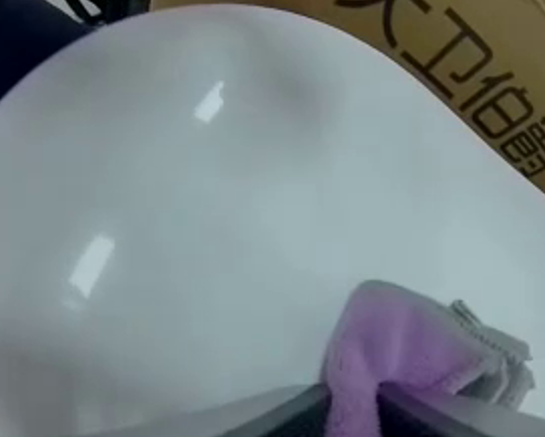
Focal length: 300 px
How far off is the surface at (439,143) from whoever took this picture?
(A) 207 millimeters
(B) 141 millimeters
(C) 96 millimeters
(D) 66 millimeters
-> (A) 207 millimeters
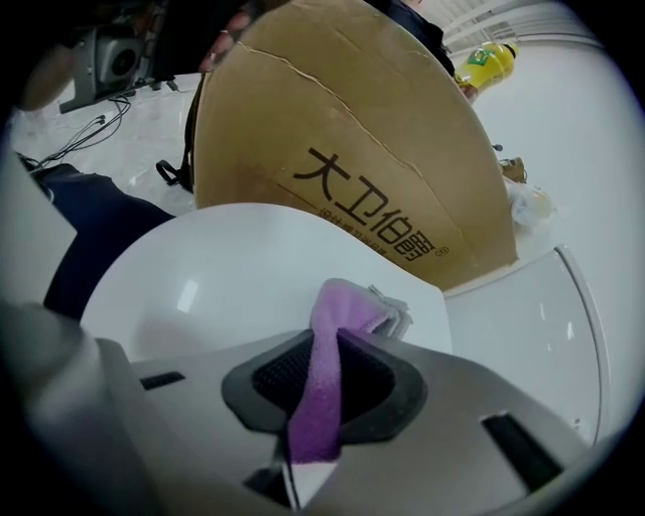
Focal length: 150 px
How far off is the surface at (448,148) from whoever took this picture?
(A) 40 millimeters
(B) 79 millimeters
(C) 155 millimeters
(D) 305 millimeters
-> (C) 155 millimeters
